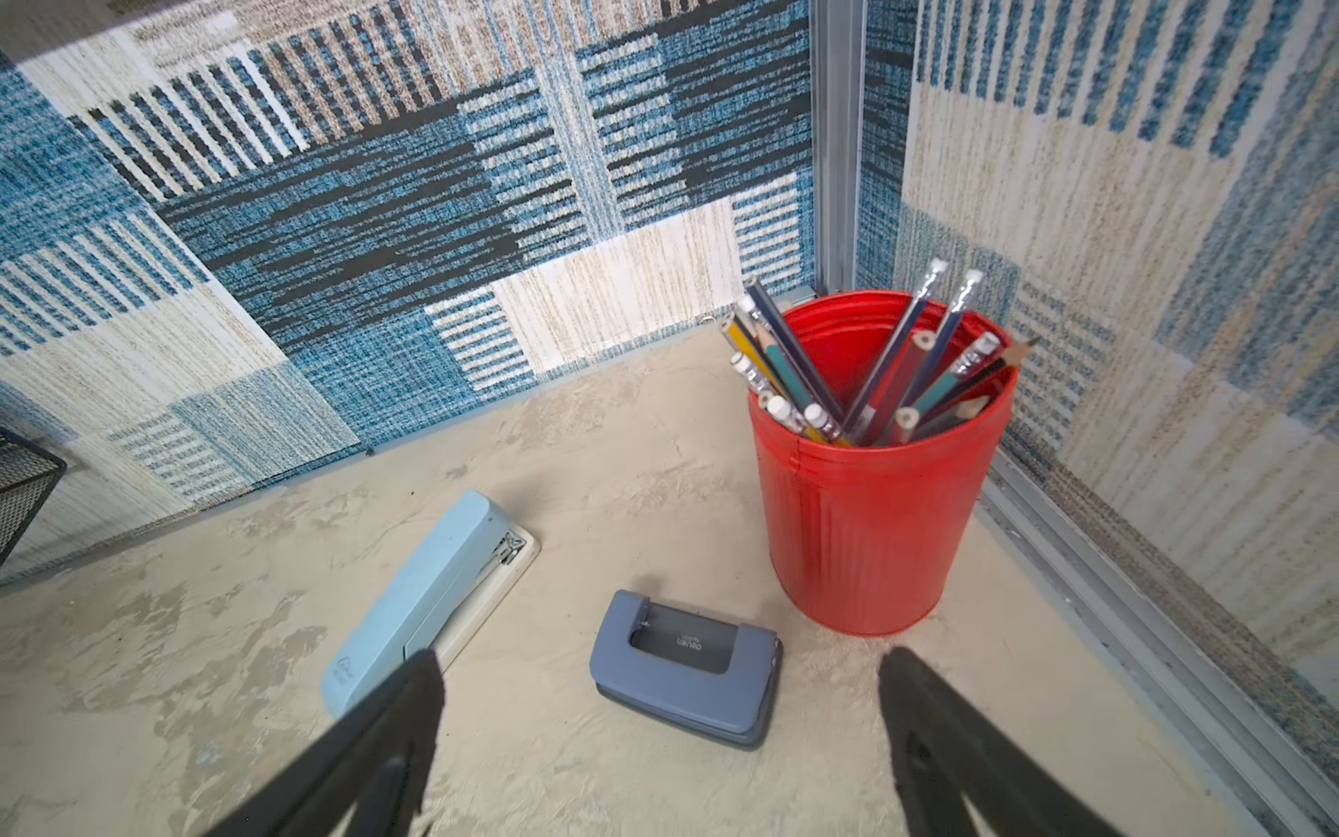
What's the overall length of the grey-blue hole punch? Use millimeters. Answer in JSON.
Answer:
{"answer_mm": 109}
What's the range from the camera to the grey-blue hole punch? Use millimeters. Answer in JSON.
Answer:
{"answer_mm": 276}
